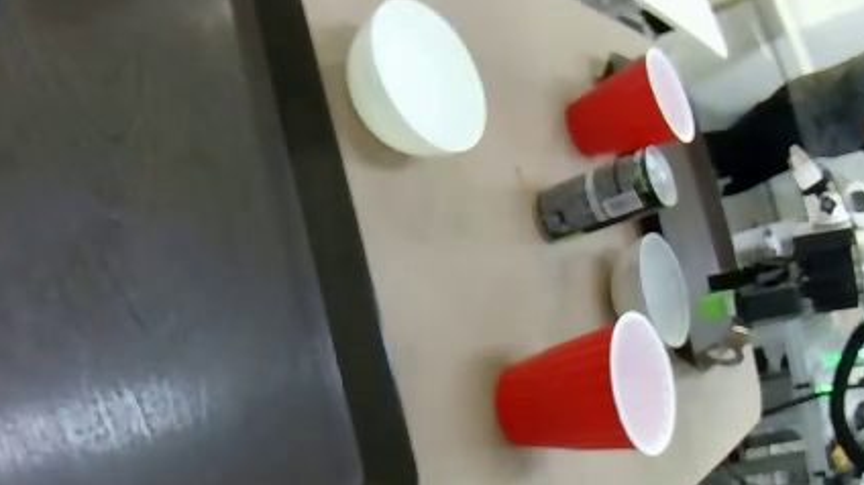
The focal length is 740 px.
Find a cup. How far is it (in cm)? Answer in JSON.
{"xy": [600, 390], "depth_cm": 45.5}
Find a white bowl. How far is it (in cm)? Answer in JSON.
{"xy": [414, 80], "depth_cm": 45.8}
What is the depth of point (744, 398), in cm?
90.7
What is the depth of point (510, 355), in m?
0.55
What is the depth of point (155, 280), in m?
0.36
